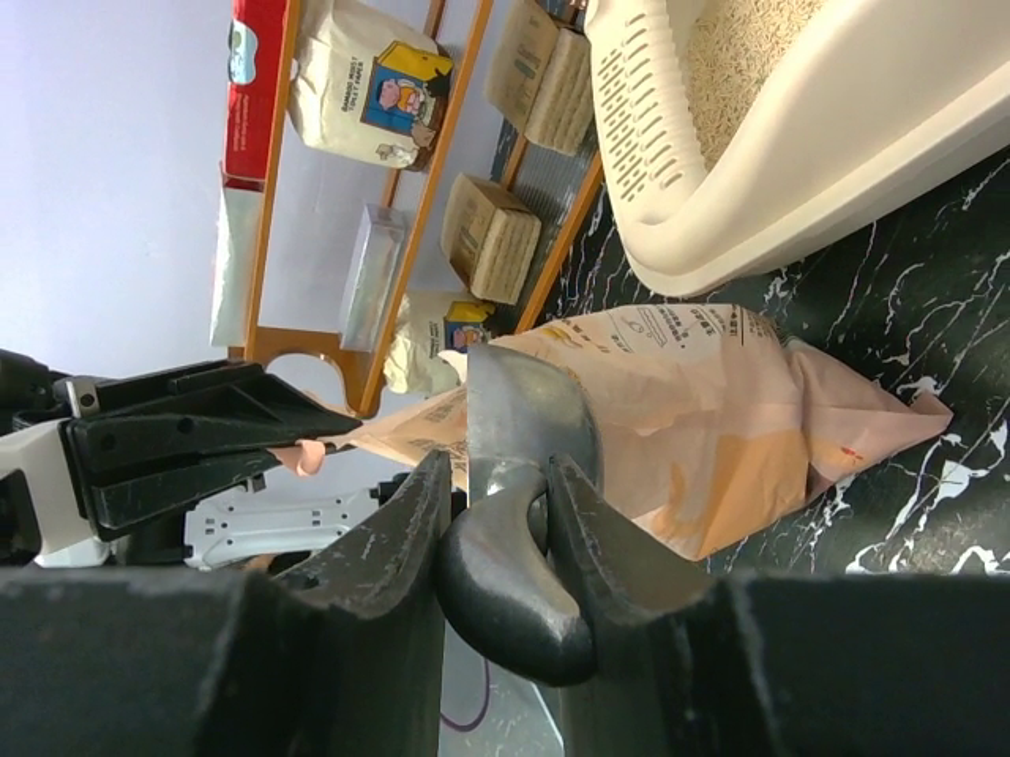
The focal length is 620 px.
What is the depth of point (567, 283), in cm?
64.2
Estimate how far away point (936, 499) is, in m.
0.308
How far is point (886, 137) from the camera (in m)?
0.250
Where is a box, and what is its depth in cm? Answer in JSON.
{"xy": [490, 229], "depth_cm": 65.2}
